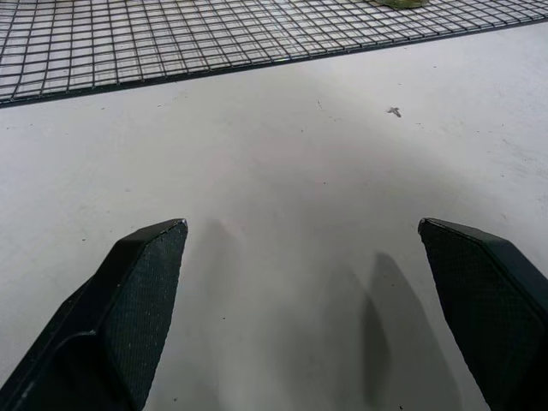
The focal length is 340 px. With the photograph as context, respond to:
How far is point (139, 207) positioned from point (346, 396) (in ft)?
0.302

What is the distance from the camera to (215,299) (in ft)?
0.335

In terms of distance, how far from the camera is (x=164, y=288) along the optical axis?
0.085 metres

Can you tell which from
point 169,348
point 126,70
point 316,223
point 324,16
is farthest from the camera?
point 324,16

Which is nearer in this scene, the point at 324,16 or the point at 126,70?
the point at 126,70

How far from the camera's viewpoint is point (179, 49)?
211 mm

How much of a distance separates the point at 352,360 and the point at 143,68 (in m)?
0.185

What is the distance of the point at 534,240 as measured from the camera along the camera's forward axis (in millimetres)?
120

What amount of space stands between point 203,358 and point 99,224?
2.45 inches

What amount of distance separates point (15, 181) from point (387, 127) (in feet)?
0.532

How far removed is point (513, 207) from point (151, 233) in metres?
0.131

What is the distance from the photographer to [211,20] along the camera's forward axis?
244 mm

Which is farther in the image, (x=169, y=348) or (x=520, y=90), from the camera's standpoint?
(x=520, y=90)

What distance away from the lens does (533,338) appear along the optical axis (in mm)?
58

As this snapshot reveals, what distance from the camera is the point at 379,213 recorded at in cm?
12.7

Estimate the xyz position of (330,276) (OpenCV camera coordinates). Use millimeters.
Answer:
(17, 22, 108)

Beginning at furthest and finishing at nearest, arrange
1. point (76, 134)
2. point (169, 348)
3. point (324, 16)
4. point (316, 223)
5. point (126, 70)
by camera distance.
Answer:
point (324, 16)
point (126, 70)
point (76, 134)
point (316, 223)
point (169, 348)

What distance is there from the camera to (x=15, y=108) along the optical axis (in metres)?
0.166

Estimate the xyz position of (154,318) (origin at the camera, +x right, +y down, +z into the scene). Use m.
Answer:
(-0.028, 0.025, 0.077)

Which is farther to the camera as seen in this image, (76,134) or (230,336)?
(76,134)

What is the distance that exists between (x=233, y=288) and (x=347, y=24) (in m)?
0.226

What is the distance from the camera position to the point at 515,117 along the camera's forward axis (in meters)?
0.175

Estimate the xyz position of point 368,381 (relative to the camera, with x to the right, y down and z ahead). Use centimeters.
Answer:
(2.4, 4.5, 8.8)
